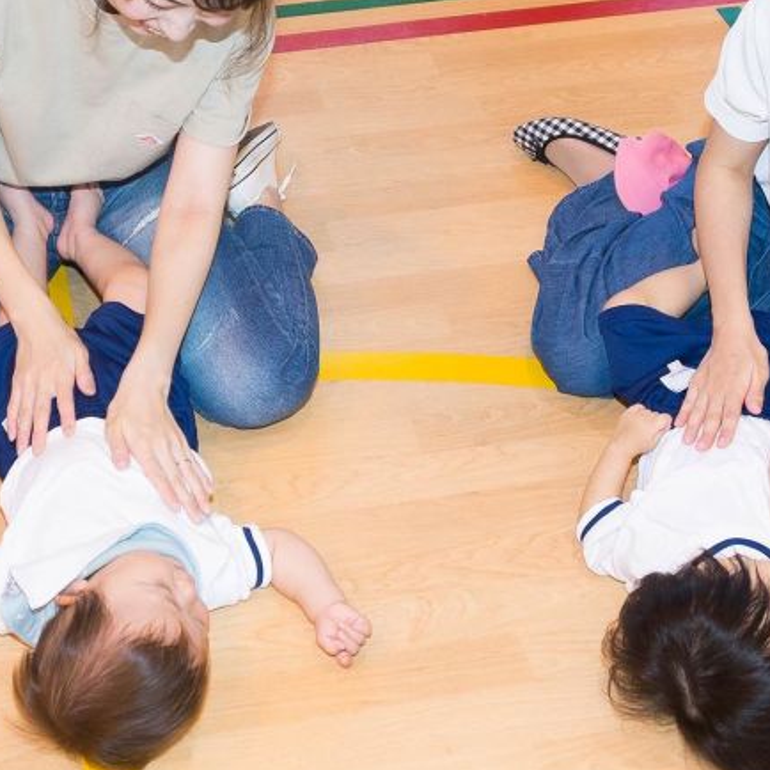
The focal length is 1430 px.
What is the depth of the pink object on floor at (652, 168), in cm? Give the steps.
Edge pixels: (650, 132), (650, 213)
True size ~ 13.8 cm
Size in the image = 213 - 132 = 81 px
Depth = focal length * true size / size in the image = 1430 * 13.8 / 81 = 243.6 cm
